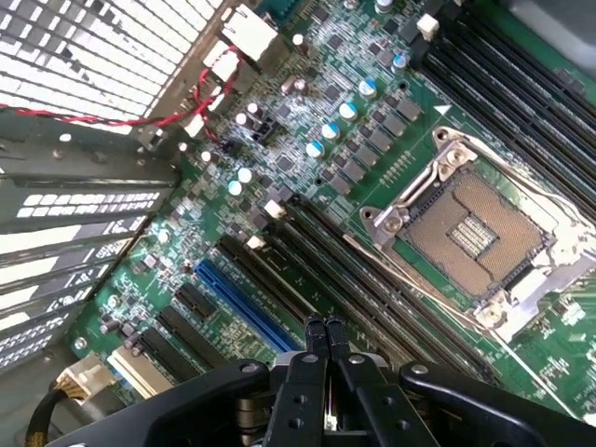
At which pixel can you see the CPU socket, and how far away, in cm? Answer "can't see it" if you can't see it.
(x=475, y=233), 19 centimeters
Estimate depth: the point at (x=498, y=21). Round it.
18 centimeters
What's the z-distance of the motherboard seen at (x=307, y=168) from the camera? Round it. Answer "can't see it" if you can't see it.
20 centimeters
